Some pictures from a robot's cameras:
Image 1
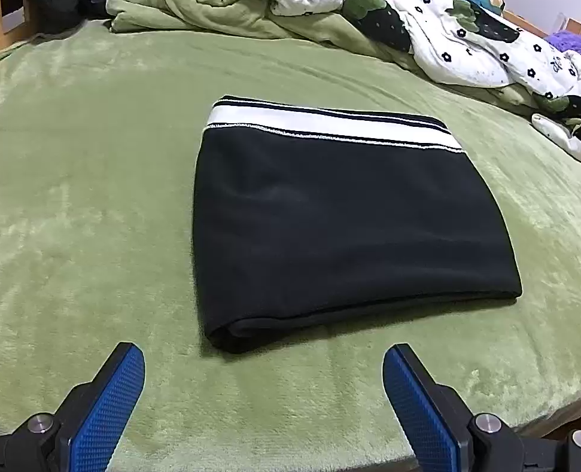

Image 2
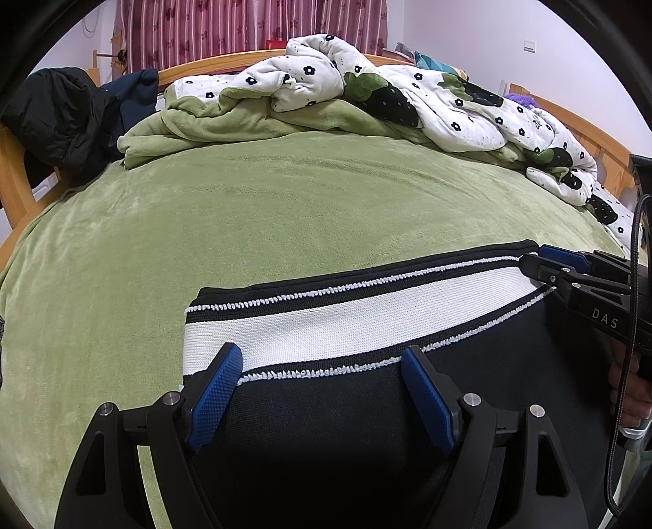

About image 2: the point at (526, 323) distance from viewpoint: 12 centimeters.
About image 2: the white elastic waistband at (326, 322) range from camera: 12 centimeters.
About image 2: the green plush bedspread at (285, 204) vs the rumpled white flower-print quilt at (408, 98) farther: The rumpled white flower-print quilt.
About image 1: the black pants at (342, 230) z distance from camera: 31 centimeters.
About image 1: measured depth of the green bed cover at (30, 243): 27 centimeters.
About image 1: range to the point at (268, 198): 32 centimeters.
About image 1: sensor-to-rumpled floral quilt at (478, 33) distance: 77 centimeters.
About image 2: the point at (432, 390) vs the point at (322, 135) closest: The point at (432, 390).
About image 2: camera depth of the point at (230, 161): 39 centimeters.
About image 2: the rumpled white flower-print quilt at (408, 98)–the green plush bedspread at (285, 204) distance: 49 centimeters.
